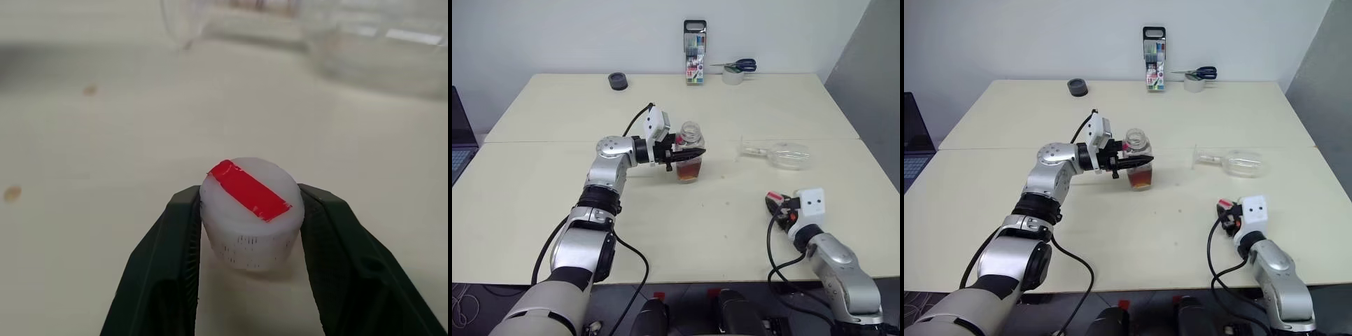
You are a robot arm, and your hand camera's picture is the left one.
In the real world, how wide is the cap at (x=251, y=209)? Probably around 3.1 centimetres.
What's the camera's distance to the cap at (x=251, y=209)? It's about 8.1 centimetres away.
